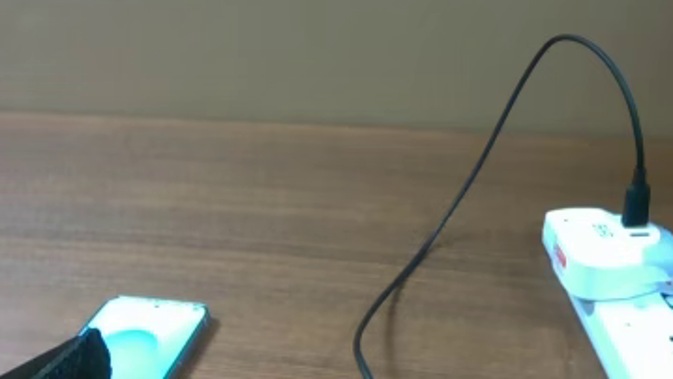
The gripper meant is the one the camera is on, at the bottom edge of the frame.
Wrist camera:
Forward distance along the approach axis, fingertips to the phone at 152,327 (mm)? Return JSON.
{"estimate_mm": 207}
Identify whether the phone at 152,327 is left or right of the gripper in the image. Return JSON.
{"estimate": "left"}
